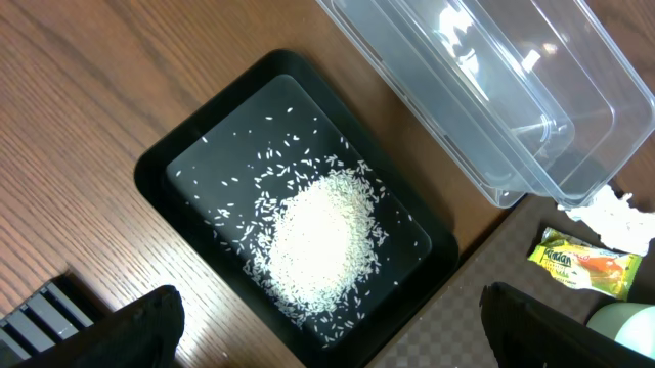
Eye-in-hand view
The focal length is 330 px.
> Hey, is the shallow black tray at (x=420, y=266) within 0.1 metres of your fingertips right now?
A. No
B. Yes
A
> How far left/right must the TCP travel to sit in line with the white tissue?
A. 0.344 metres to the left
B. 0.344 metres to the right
B
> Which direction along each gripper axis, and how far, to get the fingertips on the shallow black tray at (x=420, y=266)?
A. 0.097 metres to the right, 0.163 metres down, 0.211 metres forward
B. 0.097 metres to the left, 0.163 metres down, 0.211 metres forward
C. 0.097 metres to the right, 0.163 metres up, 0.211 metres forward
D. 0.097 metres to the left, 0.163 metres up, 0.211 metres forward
A
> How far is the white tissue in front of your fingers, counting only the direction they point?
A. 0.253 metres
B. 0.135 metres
A
